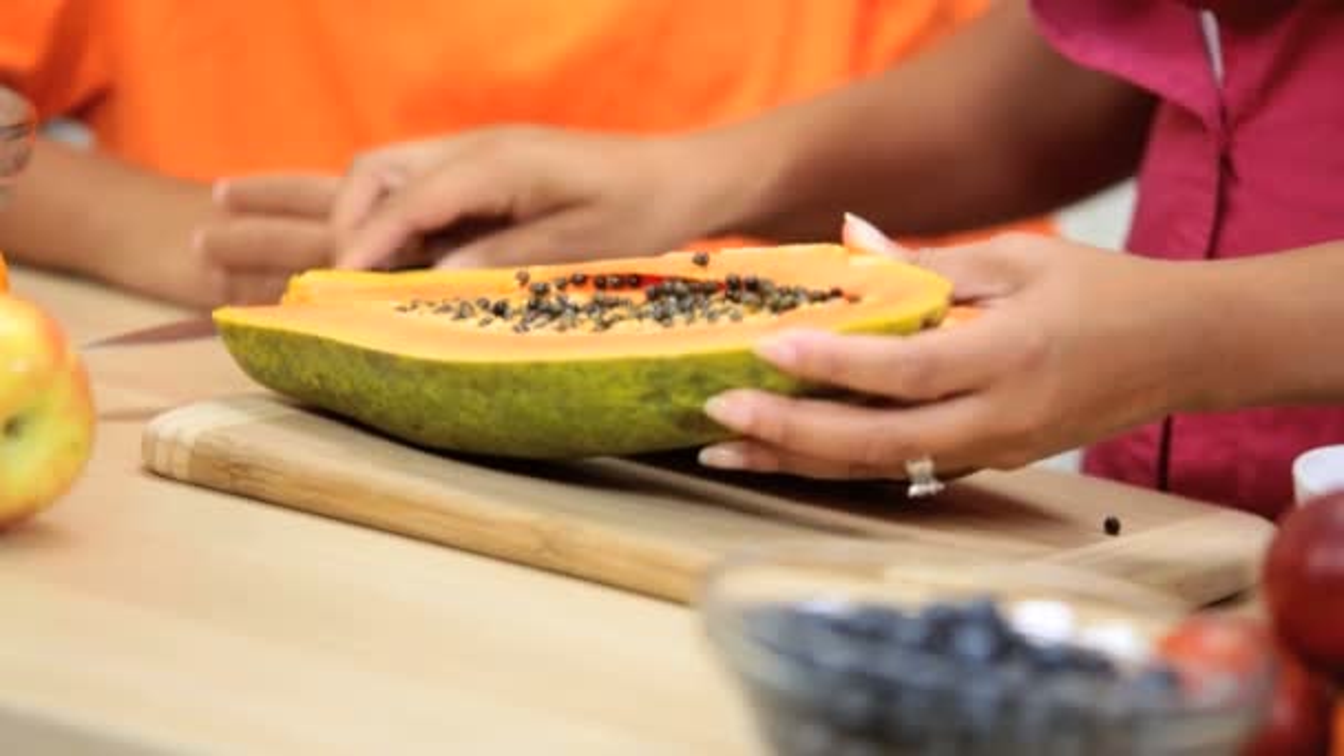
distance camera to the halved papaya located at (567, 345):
1.24 m.
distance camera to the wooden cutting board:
1.26 m.
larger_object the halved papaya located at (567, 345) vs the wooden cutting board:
The wooden cutting board.
